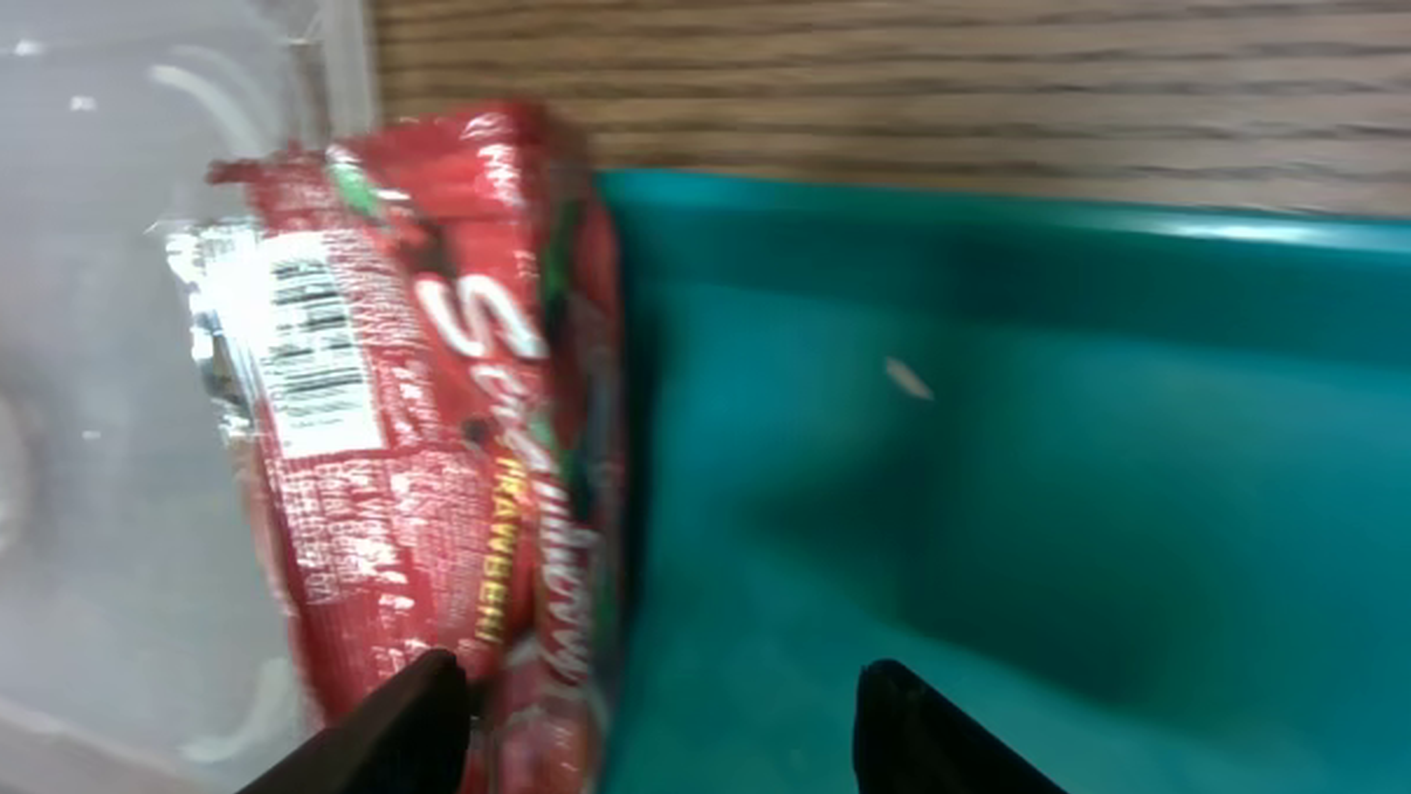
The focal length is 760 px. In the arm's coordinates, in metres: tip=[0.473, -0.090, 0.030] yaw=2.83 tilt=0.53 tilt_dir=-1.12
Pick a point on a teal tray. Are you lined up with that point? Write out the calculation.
Teal tray: pixel (1100, 535)
Going straight down, the gripper lands at: (726, 619)
Gap right in the image: about 0.052 m
Gap up in the image: about 0.019 m
Image right, in the arm's axes = (cos(yaw), sin(yaw)) = (cos(2.83), sin(2.83)) = (-0.952, 0.307)
Image up, in the arm's axes = (-sin(yaw), cos(yaw)) = (-0.307, -0.952)
Move = gap right * image right + gap up * image up = 0.052 * (-0.952, 0.307) + 0.019 * (-0.307, -0.952) = (-0.055, -0.002) m
Goal = tip + move = (0.473, -0.090) + (-0.055, -0.002) = (0.418, -0.092) m
Length of the move = sqrt((-0.055)^2 + (-0.002)^2) = 0.055 m
Lined up (within 0.02 m)? 0.055 >= 0.02, so no
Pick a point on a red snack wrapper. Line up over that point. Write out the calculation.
Red snack wrapper: pixel (415, 307)
Going straight down, the gripper lands at: (726, 619)
Gap right in the image: about -0.029 m
Gap up in the image: about 0.047 m
Image right, in the arm's axes = (cos(yaw), sin(yaw)) = (cos(2.83), sin(2.83)) = (-0.952, 0.307)
Image up, in the arm's axes = (-sin(yaw), cos(yaw)) = (-0.307, -0.952)
Move = gap right * image right + gap up * image up = -0.029 * (-0.952, 0.307) + 0.047 * (-0.307, -0.952) = (0.013, -0.054) m
Goal = tip + move = (0.473, -0.090) + (0.013, -0.054) = (0.486, -0.144) m
Length of the move = sqrt(0.013^2 + (-0.054)^2) = 0.056 m
Lined up before the move (within 0.02 m)? 0.056 >= 0.02, so no
